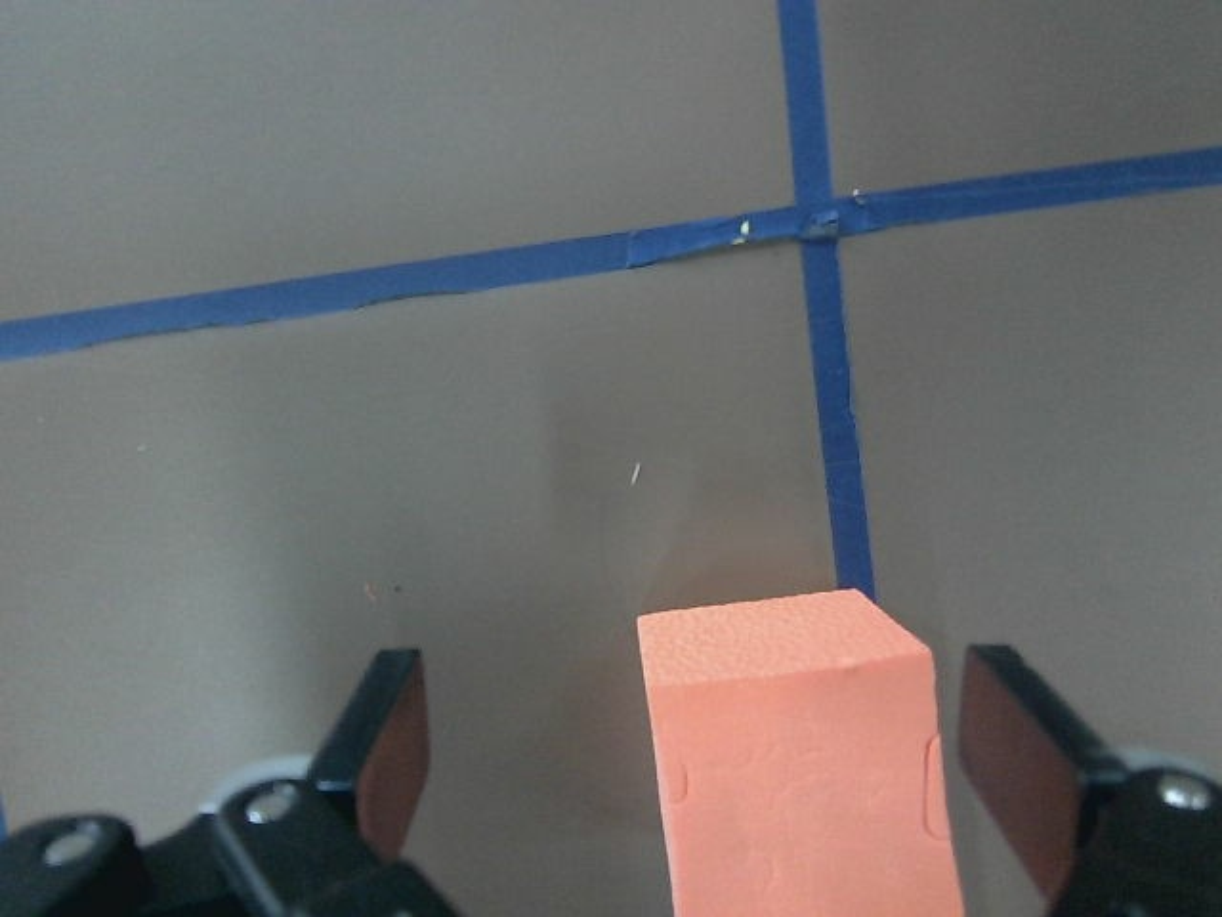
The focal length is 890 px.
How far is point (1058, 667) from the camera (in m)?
0.242
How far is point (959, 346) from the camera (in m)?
0.236
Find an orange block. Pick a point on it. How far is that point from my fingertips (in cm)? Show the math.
Where the fingertips would meet: at (690, 673), depth ≈ 15.9 cm
Orange block: at (791, 705), depth ≈ 18.0 cm
Ahead = object depth − fingertip depth = 18.0 − 15.9 = 2.1 cm
Right of the fingertips ≈ 2.2 cm
Down from the fingertips ≈ 1.2 cm
Total distance = √(ahead² + right² + down²) = √(2.1² + 2.2² + 1.2²) = 3.3 cm
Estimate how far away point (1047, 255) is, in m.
0.235
